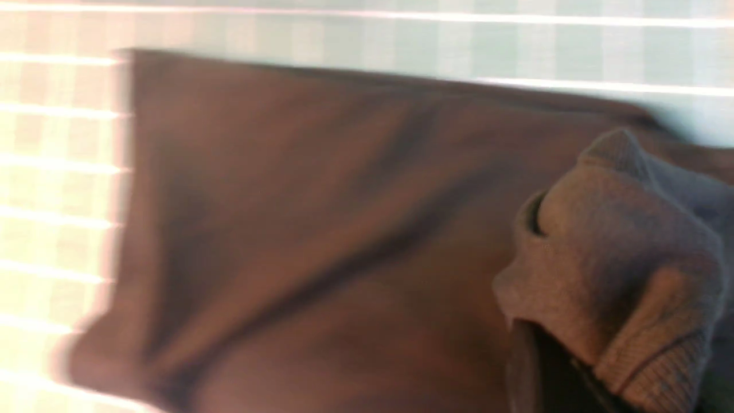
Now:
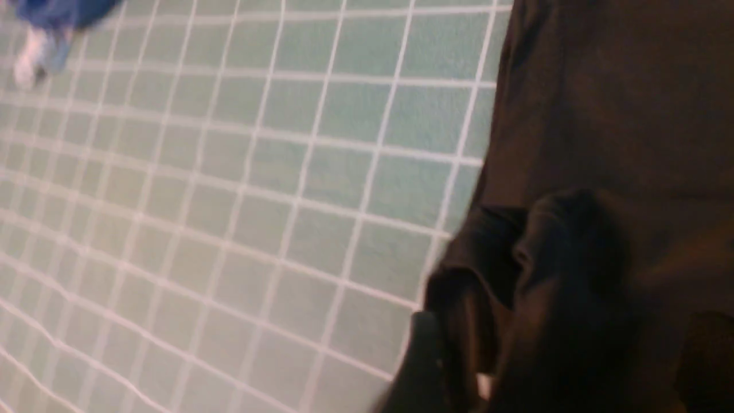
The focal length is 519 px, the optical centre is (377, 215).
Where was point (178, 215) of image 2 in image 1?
out of view
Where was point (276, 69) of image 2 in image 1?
out of view
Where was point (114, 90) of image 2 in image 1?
out of view
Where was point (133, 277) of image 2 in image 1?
out of view
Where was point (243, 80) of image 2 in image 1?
out of view
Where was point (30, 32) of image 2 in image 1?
out of view
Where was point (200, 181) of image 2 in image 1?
out of view
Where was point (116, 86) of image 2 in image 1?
out of view
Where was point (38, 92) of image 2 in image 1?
out of view
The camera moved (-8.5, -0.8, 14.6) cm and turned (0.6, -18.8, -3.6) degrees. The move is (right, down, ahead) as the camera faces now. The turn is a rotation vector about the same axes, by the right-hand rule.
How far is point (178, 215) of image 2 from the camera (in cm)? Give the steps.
Match in image 1: out of view, so can't triangulate
Depth ≈ 38.0 cm
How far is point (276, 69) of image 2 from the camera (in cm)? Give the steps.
Match in image 1: out of view, so can't triangulate
Depth ≈ 34.0 cm
